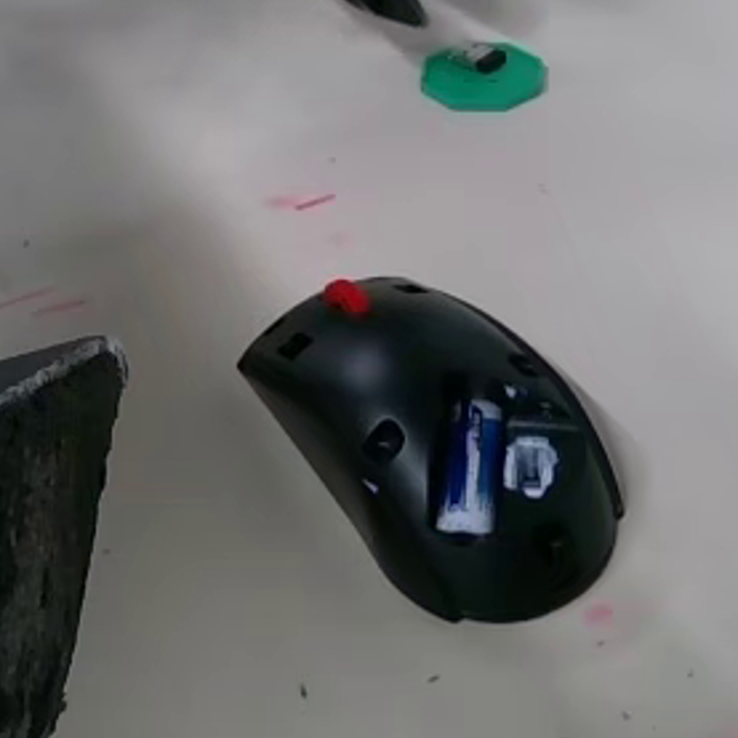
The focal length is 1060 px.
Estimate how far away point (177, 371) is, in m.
0.292
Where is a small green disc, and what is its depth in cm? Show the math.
Pixel: (480, 78)
Edge pixels: (422, 77), (547, 77)
Apparent size = 547 − 422 = 125 px
True size ≈ 4.6 cm
Distance = focal length × true size / apparent size = 1060 × 4.6 / 125 = 39.0 cm
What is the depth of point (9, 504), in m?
0.073
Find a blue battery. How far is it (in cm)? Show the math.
Pixel: (475, 424)
Edge pixels: (464, 533), (482, 401)
Apparent size = √((482 − 464)² + (533 − 401)²) = 133 px
True size ≈ 3.0 cm
Distance = focal length × true size / apparent size = 1060 × 3.0 / 133 = 23.9 cm
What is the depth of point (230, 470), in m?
0.264
